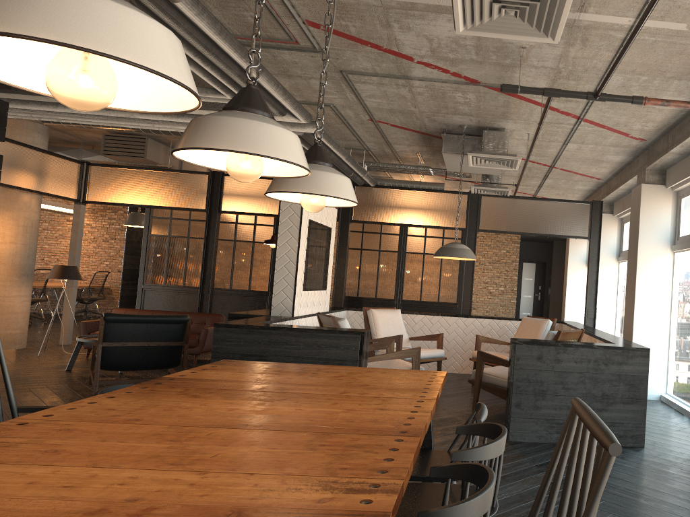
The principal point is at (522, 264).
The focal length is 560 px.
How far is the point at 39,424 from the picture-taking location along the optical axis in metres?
1.55

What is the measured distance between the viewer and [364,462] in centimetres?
141

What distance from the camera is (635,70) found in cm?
459

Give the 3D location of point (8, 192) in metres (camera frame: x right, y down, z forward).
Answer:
(-6.89, -0.96, 7.50)

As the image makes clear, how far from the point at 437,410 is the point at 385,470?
4334 mm

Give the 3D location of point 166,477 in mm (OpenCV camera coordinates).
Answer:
(-777, 466, 1223)

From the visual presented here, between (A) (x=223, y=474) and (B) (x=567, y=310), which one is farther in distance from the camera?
(B) (x=567, y=310)

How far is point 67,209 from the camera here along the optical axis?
12425 mm

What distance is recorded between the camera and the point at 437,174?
8375 millimetres

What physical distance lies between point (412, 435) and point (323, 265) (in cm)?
533

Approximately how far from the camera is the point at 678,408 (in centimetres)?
629

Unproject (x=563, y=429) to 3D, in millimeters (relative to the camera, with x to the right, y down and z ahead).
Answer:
(87, 349, 1179)

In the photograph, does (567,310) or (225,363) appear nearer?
(225,363)

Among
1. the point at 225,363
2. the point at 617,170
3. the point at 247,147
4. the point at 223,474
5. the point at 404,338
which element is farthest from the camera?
the point at 617,170

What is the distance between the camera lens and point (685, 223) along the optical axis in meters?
6.82

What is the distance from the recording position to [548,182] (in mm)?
9513

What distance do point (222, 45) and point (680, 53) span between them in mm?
3191

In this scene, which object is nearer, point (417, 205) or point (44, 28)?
point (44, 28)

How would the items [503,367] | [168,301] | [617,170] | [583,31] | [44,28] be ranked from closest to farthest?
1. [44,28]
2. [583,31]
3. [503,367]
4. [617,170]
5. [168,301]

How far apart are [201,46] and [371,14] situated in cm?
113

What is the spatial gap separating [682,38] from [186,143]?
3.47m

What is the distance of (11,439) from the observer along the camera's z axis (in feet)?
4.63

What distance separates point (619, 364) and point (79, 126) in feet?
21.3
